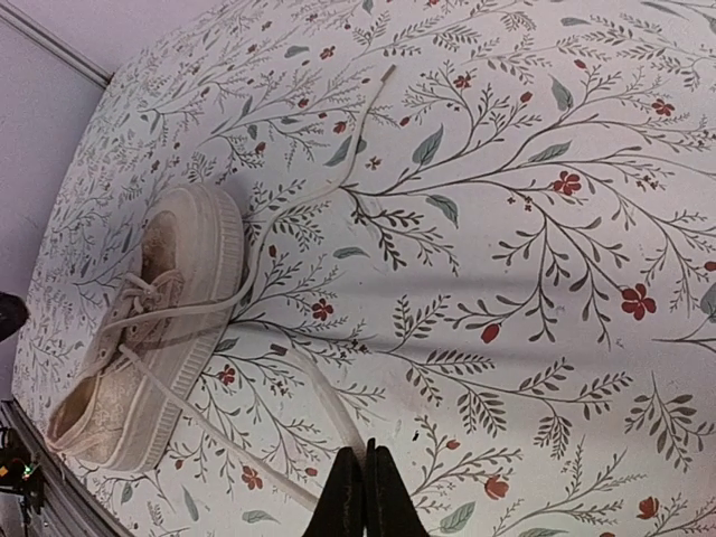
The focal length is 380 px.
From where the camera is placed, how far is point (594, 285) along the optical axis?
168mm

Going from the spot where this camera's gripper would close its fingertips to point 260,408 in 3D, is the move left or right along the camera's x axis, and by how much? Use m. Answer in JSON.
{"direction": "left", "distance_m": 0.066}

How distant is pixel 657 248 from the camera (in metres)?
0.156

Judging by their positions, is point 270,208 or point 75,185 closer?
point 270,208

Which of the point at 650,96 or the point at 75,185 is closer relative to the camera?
the point at 650,96

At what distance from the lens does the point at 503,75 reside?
226 millimetres

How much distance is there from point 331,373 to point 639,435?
17.2 cm

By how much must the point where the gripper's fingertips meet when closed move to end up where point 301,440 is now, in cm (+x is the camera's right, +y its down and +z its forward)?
(-3.6, 5.2, 11.9)

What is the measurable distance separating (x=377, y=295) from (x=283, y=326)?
6.7cm

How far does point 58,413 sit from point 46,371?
0.947 ft

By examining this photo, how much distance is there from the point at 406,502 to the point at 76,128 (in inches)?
36.45

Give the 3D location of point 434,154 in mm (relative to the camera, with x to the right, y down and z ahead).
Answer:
(47, -70, 231)

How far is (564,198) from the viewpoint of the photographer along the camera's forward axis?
18.7cm

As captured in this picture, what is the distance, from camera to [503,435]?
0.166 meters

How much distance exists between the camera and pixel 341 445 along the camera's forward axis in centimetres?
20.1

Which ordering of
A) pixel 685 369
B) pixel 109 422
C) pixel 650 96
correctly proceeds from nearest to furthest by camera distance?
1. pixel 685 369
2. pixel 650 96
3. pixel 109 422

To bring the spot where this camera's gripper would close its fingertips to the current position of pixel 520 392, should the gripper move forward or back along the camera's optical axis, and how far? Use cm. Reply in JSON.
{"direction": "forward", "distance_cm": 7.6}

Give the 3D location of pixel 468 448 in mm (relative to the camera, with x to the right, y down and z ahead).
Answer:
(54, 91, 172)

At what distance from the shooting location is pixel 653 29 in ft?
0.598

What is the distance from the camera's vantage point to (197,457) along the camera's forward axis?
0.243 metres

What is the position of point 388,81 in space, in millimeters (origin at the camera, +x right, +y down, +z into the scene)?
(22, -141, 268)

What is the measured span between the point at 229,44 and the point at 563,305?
469 mm

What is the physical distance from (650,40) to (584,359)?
22.8cm

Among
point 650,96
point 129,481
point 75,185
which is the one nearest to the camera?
point 650,96

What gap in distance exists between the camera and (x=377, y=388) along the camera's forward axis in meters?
0.202

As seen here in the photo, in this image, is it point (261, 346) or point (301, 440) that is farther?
point (261, 346)

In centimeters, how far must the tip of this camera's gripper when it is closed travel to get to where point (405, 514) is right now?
3.3
